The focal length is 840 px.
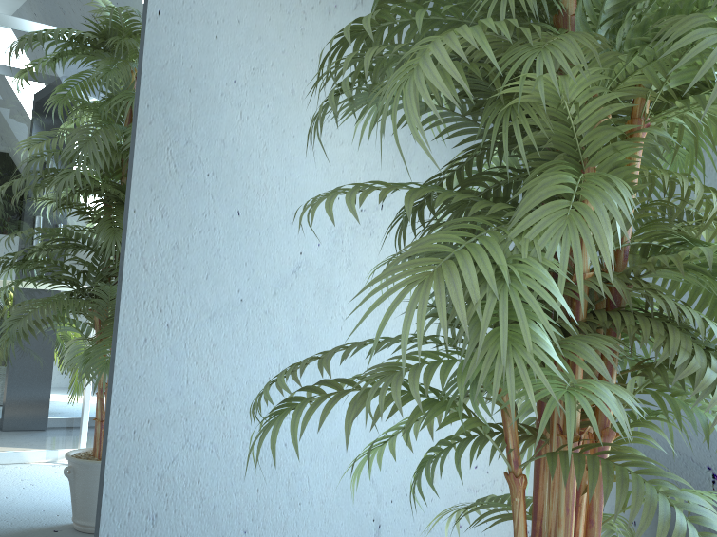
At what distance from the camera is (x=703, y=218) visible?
1.47 metres

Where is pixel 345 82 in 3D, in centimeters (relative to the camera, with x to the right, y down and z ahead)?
(-2, -31, 138)

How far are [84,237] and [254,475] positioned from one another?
75cm

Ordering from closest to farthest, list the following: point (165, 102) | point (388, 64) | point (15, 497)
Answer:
1. point (388, 64)
2. point (15, 497)
3. point (165, 102)

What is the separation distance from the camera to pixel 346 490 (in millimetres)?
2369

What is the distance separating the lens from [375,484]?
2.43m

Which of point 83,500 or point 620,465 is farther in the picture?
point 83,500

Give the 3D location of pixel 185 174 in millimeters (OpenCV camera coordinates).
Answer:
(-429, -235, 2089)

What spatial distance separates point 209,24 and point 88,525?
4.11 ft

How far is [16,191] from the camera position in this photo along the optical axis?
188 centimetres

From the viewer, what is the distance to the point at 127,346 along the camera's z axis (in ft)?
6.59

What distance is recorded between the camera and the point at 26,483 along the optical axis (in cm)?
190

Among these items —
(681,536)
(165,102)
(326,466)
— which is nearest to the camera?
(681,536)

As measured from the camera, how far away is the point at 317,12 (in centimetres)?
231

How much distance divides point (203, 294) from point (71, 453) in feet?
1.58

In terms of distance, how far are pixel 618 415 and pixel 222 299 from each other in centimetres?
132

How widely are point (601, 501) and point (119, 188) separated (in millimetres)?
1303

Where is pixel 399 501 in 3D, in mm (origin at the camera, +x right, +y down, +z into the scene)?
(119, 680, 2475)

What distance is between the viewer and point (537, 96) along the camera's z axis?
115 centimetres

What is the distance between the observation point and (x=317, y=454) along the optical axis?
2.31 metres

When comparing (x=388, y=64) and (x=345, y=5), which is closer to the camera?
(x=388, y=64)

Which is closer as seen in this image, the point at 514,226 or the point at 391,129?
the point at 514,226

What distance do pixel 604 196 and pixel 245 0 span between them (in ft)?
4.60
